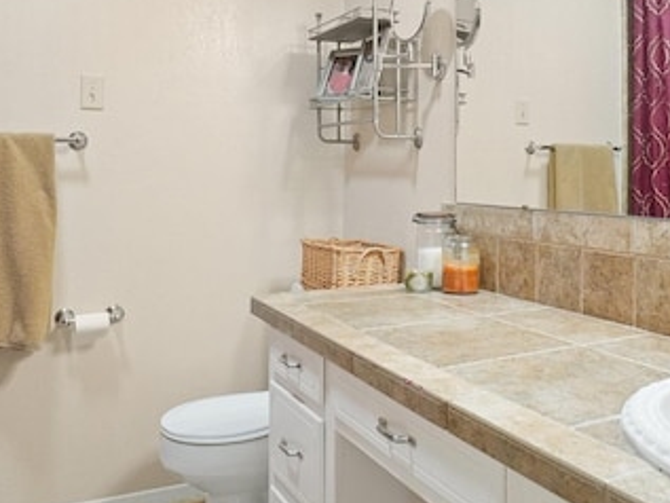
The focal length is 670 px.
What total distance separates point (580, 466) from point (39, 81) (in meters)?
2.00

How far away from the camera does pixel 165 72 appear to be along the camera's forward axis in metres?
2.29

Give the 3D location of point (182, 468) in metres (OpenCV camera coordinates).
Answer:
(-0.41, 0.59, 1.96)

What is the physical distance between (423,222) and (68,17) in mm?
1310

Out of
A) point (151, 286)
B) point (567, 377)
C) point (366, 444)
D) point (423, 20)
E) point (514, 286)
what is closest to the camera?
point (567, 377)

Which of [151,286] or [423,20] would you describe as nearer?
[423,20]

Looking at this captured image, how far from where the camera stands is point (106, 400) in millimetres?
2336

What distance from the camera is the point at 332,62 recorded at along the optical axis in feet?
7.62

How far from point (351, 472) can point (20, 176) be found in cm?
136

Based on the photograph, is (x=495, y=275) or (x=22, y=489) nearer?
(x=495, y=275)

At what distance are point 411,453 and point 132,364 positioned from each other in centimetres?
147

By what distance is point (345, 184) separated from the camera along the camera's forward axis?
2581 mm

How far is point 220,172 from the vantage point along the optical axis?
7.87 feet

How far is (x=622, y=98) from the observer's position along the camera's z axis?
4.39 feet

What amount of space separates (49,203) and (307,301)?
3.11ft

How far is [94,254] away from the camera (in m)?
2.26

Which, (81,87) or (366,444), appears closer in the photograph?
(366,444)

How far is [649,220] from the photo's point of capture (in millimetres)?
1287

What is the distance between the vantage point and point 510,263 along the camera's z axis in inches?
66.7

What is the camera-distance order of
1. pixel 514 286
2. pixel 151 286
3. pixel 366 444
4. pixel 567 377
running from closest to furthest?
pixel 567 377 → pixel 366 444 → pixel 514 286 → pixel 151 286

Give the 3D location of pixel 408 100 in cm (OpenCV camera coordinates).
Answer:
(24, -49, 209)

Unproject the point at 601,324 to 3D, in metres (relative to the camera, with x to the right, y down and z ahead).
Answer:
(0.56, 0.15, 1.35)

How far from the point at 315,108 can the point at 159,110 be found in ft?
1.84
